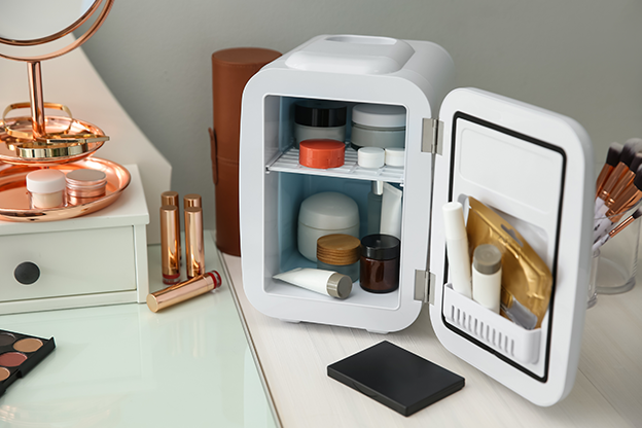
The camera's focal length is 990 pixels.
Operator: how far is it the white squeeze tube at (457,248) to the gold foil packet at (514,264)
Use millimeters. Roughly is fine.
Robot: 50 mm.
Operator: Quick one: depth of the white squeeze tube at (457,248) in millimeters? Roughly is fine.
Robot: 818 mm.
Operator: Is the gold foil packet or is the point at (360,139) the farther one from the camera?
Robot: The point at (360,139).
Operator: Let me know the depth of the gold lipstick tube at (170,244). Use millimeters. Roughly is fine.
Robot: 1027 mm.
Operator: From the camera, how far is the point at (603,69) in millimeters? Roughly is fine.
Robot: 1225 mm.
Operator: Tell me the distance between the point at (569,331) and the point at (515,254). Use millimeters. Roughly is fine.
Robot: 73 mm.
Operator: Estimate the camera's range to the point at (569,331). Use millimeters. Roughly is fine.
Robot: 774 mm.
Operator: Work out how far the gold lipstick tube at (170,244) is from the point at (360,139). Use millimeters. Roughly is fine.
Robot: 235 mm.
